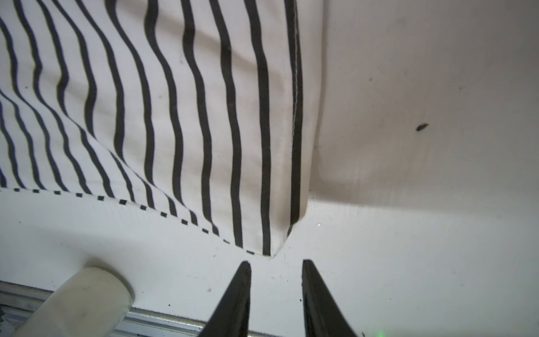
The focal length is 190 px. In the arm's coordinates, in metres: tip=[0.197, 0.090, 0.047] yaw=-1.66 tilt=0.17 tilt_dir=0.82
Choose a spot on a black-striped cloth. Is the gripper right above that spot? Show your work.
Black-striped cloth: at (160, 100)
Where the gripper would land: (280, 222)
Gap right in the image ≈ -0.072 m
Gap up in the image ≈ 0.075 m
Image right, in the arm's axes = (cos(yaw), sin(yaw)) = (cos(-1.66), sin(-1.66)) = (-0.089, -0.996)
Image up, in the arm's axes = (-sin(yaw), cos(yaw)) = (0.996, -0.089)
Move = gap right × image right + gap up × image up = -0.072 × (-0.089, -0.996) + 0.075 × (0.996, -0.089) = (0.081, 0.065) m
New position = tip + move = (0.197, 0.090) + (0.081, 0.065) = (0.278, 0.155) m
Distance to move = √(0.081² + 0.065²) = 0.104 m
Lined up (within 0.02 m)? 0.104 ≥ 0.02, so no
